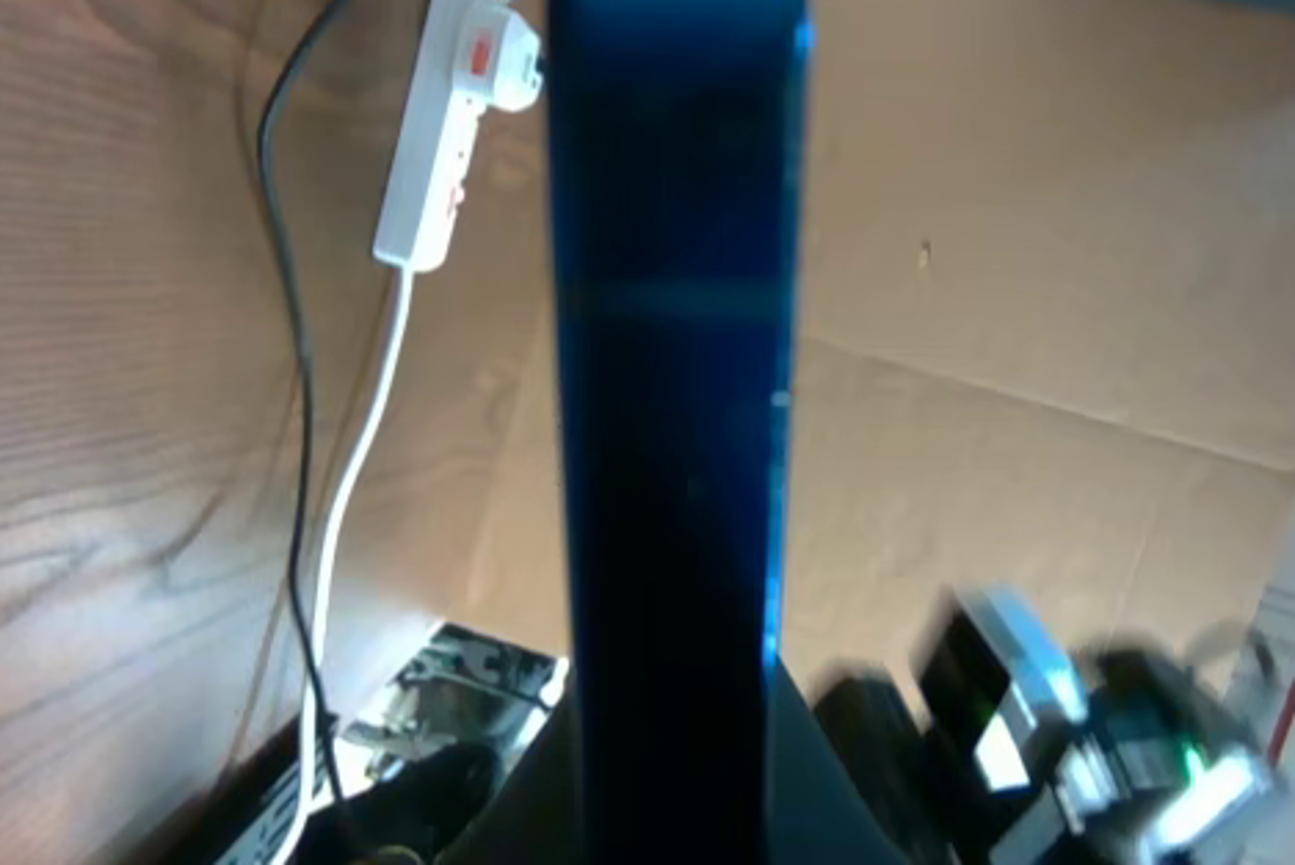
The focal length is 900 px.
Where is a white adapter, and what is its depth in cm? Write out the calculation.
Position in the image: (476, 73)
Opposite edges: (413, 80), (526, 107)
Size in pixels = √((526 − 413)² + (107 − 80)²) = 116 px
Actual size ≈ 6.2 cm
Depth = focal length × actual size / size in pixels = 900 × 6.2 / 116 = 48.1 cm
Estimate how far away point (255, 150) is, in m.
0.370
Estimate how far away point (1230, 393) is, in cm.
85.0
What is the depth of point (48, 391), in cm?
29.3
